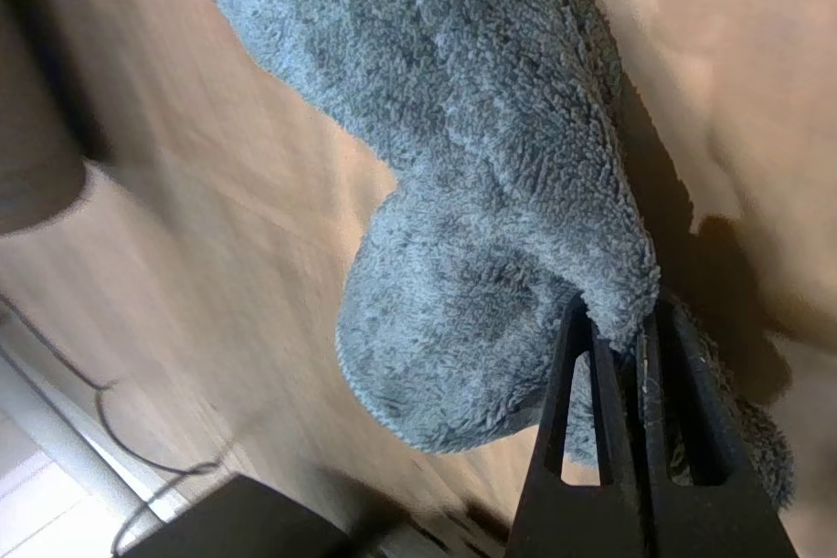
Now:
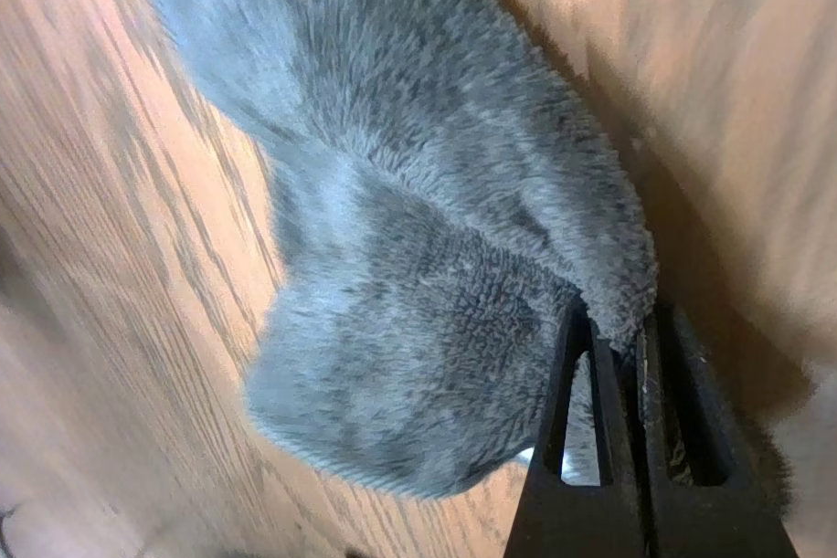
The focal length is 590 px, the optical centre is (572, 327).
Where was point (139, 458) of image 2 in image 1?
[252, 370]
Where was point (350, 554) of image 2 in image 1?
[471, 503]
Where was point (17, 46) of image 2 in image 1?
out of view
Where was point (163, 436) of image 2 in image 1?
[285, 357]
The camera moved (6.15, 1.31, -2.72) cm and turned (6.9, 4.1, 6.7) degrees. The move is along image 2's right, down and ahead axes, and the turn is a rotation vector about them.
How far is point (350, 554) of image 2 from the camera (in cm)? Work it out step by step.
Match in image 1: (471, 503)
Lens distortion: small
Without the rotation = (471, 503) rotated by (-6.9, -4.1, -6.7) degrees = (448, 601)
Disparity in x = 448 - 350 = 98 px
Pixels from centre = 448 - 572 = -124 px
Depth = (focal length * move right - pixels from centre * move ahead) / disparity = (590 * 6.15 - (-124) * (-2.72)) / 98 = (3628.5 - 337.28) / 98 = 3291.22 / 98 = 33.6 cm
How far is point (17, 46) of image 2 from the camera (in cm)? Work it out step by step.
Match in image 1: out of view, so can't triangulate
Depth by eye ≈ 20.5 cm
